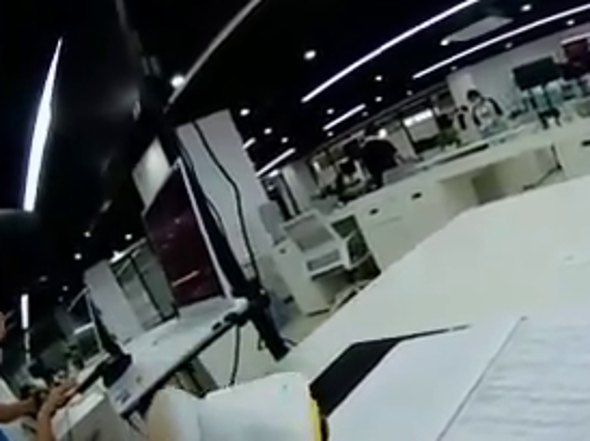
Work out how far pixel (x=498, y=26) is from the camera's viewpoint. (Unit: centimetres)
580.6
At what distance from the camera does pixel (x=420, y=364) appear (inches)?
18.0
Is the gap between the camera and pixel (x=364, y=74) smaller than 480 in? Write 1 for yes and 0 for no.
1
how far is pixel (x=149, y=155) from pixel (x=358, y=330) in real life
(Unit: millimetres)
5021
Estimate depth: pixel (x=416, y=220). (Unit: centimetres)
285.9
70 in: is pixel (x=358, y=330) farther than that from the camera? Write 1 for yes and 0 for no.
0
